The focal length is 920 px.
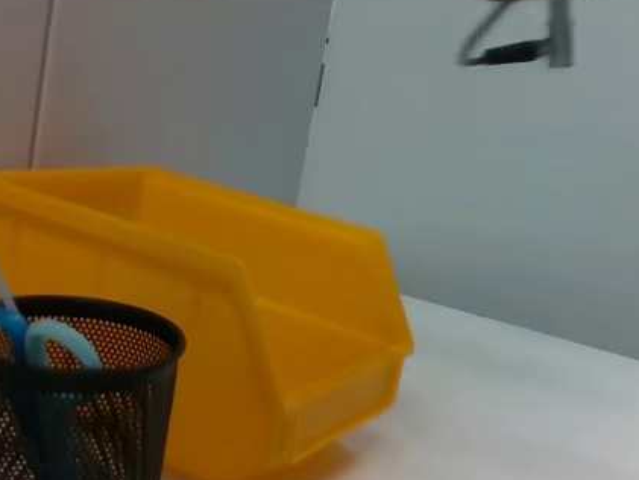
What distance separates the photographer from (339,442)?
0.545 metres

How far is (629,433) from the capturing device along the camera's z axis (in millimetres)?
631

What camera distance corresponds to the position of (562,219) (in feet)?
3.005

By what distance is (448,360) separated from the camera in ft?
2.357

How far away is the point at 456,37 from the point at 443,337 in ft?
0.992

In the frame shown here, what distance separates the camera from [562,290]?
931mm

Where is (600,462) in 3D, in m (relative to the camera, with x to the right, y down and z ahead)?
(0.175, 0.139, 0.578)

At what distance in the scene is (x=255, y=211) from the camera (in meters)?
0.576

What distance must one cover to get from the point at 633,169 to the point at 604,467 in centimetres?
41.3

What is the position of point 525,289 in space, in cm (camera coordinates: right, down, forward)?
(21.0, 5.0, 93.4)

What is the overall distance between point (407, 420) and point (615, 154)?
0.433 metres

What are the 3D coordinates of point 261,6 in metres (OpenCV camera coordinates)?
(-0.048, -0.194, 0.765)

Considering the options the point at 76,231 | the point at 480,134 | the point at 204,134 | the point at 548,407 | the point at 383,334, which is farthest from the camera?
the point at 480,134

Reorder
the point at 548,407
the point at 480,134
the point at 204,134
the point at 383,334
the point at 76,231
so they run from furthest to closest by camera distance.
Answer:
the point at 480,134
the point at 204,134
the point at 548,407
the point at 383,334
the point at 76,231

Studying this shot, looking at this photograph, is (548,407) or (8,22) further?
(548,407)

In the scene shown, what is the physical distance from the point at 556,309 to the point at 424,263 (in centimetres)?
14.3

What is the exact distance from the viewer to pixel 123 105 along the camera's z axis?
63.4cm

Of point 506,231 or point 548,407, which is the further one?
point 506,231

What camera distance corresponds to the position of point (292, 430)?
1.430 feet

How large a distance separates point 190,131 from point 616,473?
1.281 ft

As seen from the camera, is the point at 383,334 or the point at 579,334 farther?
the point at 579,334

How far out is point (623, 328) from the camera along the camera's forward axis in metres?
0.934
